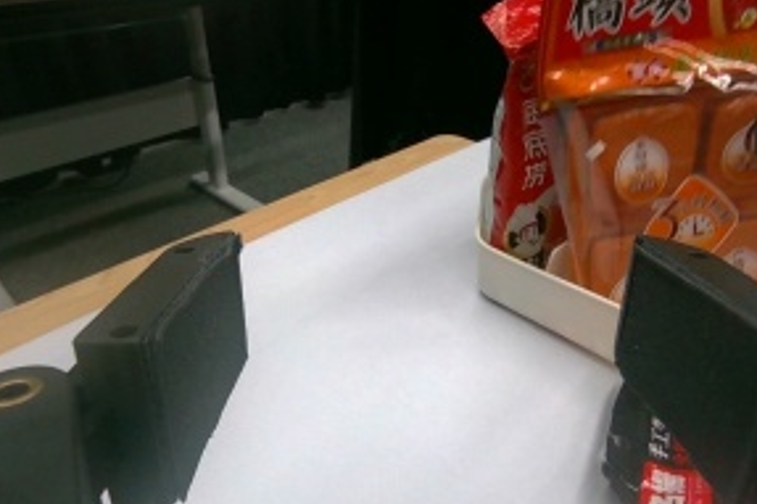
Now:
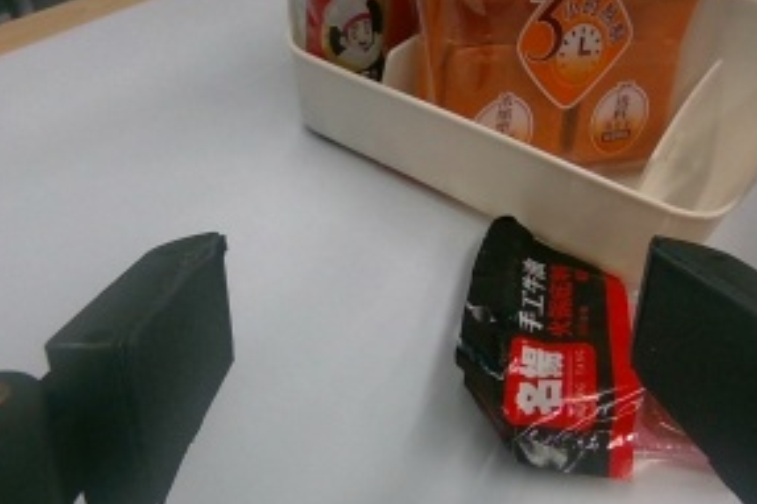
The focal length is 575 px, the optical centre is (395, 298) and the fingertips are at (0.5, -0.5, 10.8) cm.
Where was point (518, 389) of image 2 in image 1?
[650, 499]
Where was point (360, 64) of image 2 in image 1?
[527, 254]
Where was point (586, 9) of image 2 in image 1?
[696, 204]
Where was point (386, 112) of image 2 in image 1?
[543, 288]
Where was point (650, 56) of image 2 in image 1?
out of view
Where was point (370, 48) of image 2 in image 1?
[536, 244]
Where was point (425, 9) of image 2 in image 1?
[570, 215]
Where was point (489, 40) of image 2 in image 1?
[622, 233]
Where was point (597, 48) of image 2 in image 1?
[709, 229]
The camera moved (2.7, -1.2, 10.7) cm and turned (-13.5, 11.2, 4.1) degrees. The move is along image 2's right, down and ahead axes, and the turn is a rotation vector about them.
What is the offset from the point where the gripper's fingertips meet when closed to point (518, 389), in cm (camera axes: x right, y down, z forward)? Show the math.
Same point in image 1: (650, 499)
Lens distortion: small
Corrected for the turn = (650, 499) rotated by (13.5, -11.2, -4.1) degrees = (523, 335)
Parallax in y = 335 - 389 = -54 px
Pixels from centre = 335 - 298 = 37 px
Depth = (focal length · move down - pixels from centre · move ahead) / parallax = (575 · (-1.2) - 37 · 10.7) / (-54) = (-690 - 395.9) / (-54) = -1085.9 / (-54) = 20.1 cm
Right of the camera = (x - centre x) · depth / focal length = (518 - 395) · 20.1 / 575 = 4.3 cm
Down from the camera = (y - centre y) · depth / focal length = (389 - 298) · 20.1 / 575 = 3.2 cm
Offset = (right, down, depth) - fingertips = (4.3, 3.2, 20.1) - (0.5, -0.5, 10.8) = (3.8, 3.7, 9.3) cm
Between the fingers? no
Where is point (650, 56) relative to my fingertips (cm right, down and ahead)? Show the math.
Same point in image 1: out of view, so can't triangulate
Depth by eye ≈ 27.5 cm
Right of the camera ≈ 12.3 cm
Down from the camera ≈ -11.7 cm
Offset = (right, down, depth) - fingertips = (12.3, -11.7, 27.5) - (0.5, -0.5, 10.8) = (11.8, -11.2, 16.7) cm
Between the fingers? no
